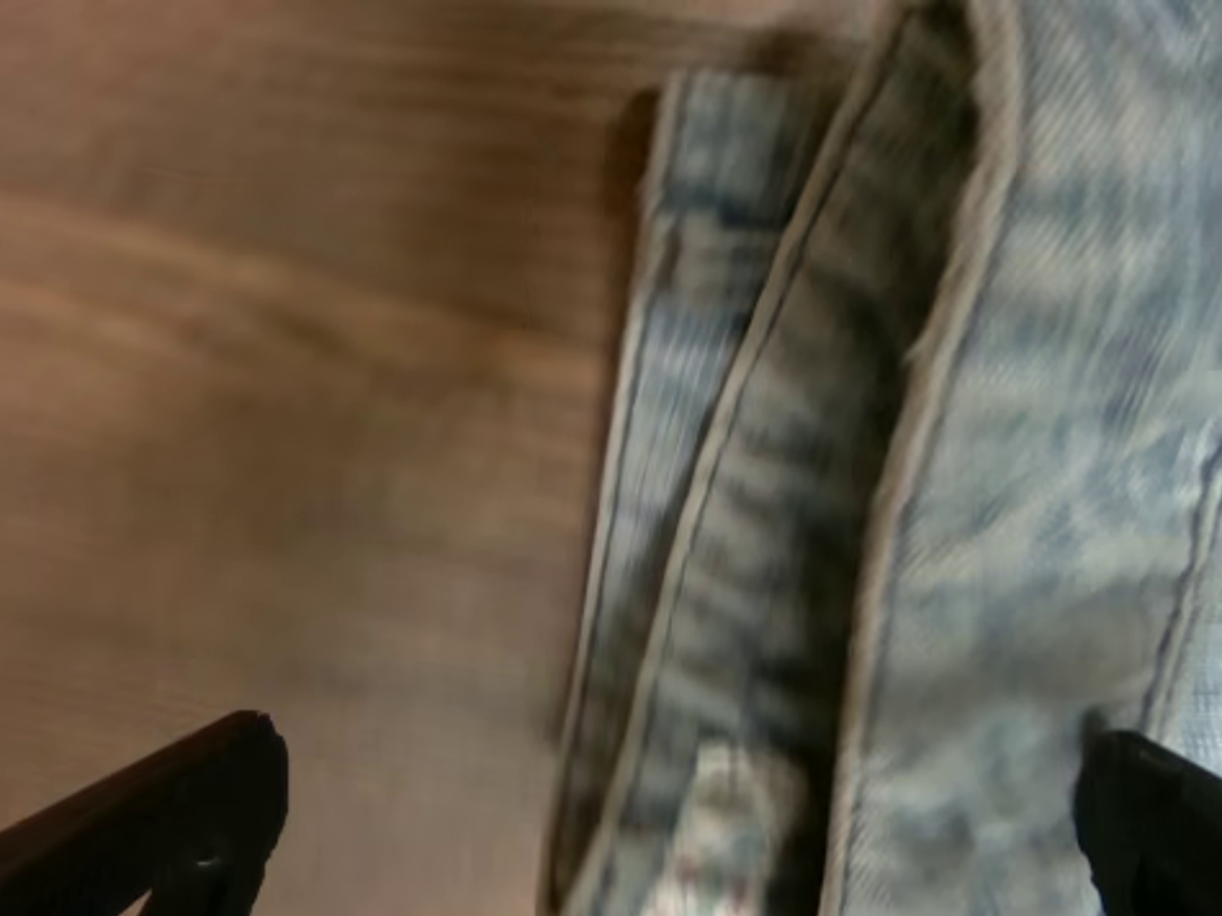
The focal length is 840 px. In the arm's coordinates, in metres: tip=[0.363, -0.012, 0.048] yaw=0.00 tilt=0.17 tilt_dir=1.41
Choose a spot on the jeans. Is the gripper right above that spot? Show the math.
Jeans: at (1061, 446)
Spot straight below the gripper: (677, 561)
Gap right in the picture ≈ 0.067 m
Gap up in the picture ≈ 0.022 m
Picture right, in the arm's axes = (cos(yaw), sin(yaw)) = (cos(0.00), sin(0.00)) = (1.000, 0.000)
Picture up, in the arm's axes = (-sin(yaw), cos(yaw)) = (0.000, 1.000)
Move = gap right · picture right + gap up · picture up = 0.067 · (1.000, 0.000) + 0.022 · (0.000, 1.000) = (0.067, 0.022) m
Target = tip + move = (0.363, -0.012) + (0.067, 0.022) = (0.430, 0.010) m
Distance to move = √(0.067² + 0.022²) = 0.071 m
Lined up (within 0.02 m)? 0.071 ≥ 0.02, so no
